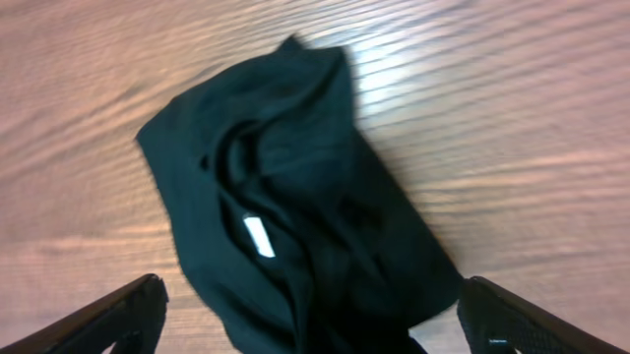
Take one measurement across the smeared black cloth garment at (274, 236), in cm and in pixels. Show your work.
Real size: about 18.8 cm
Endpoints: (189, 281), (390, 176)
Size in the image = sqrt((390 - 189)^2 + (281 - 176)^2) = 227 px
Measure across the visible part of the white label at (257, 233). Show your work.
Real size: about 3.4 cm
Endpoints: (250, 217), (269, 257)
Size in the image = sqrt((269 - 250)^2 + (257 - 217)^2) = 44 px
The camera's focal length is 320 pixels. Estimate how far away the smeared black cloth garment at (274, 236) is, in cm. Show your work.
Depth = focal length * real size / size in the image = 320 * 18.8 / 227 = 26.5 cm
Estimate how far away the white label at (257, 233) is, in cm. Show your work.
Depth = focal length * real size / size in the image = 320 * 3.4 / 44 = 24.7 cm
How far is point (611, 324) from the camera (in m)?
0.234
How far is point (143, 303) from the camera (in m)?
0.084
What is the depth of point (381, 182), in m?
0.244
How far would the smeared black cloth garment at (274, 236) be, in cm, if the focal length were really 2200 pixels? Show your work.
Depth = focal length * real size / size in the image = 2200 * 18.8 / 227 = 182.2 cm
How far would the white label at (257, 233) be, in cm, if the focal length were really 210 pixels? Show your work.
Depth = focal length * real size / size in the image = 210 * 3.4 / 44 = 16.2 cm
